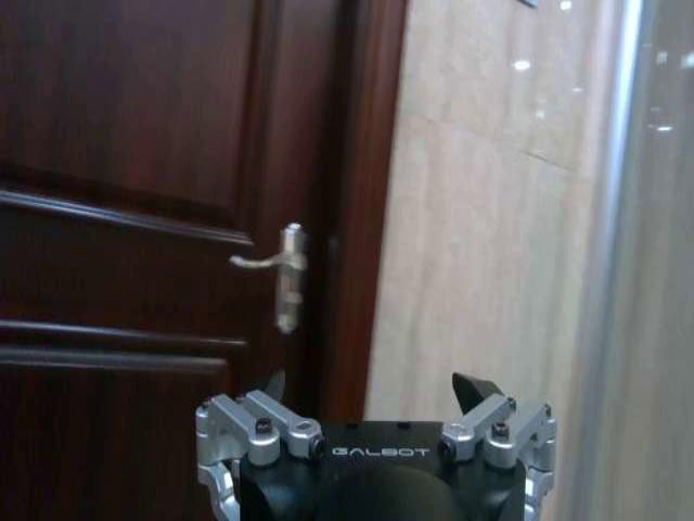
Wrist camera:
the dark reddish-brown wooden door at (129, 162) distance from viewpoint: 54.4 cm.
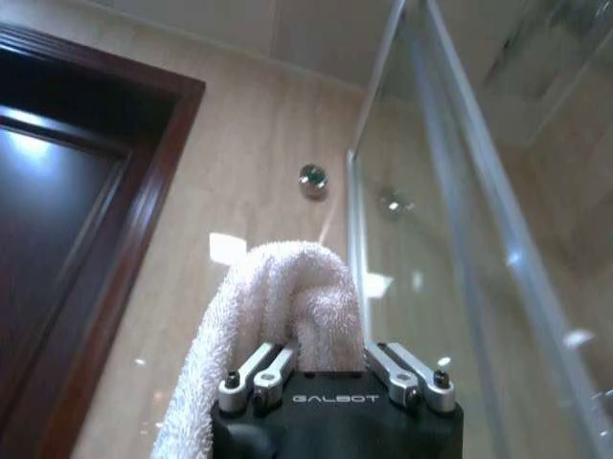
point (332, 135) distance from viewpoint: 115.5 cm.
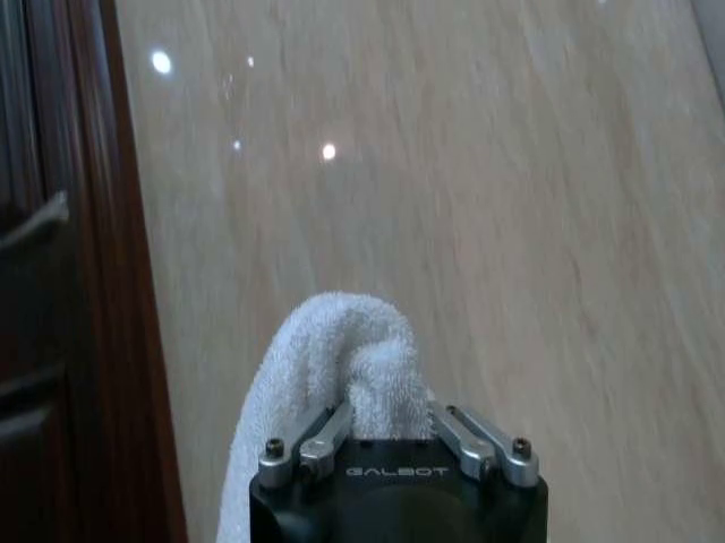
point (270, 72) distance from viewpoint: 30.6 cm.
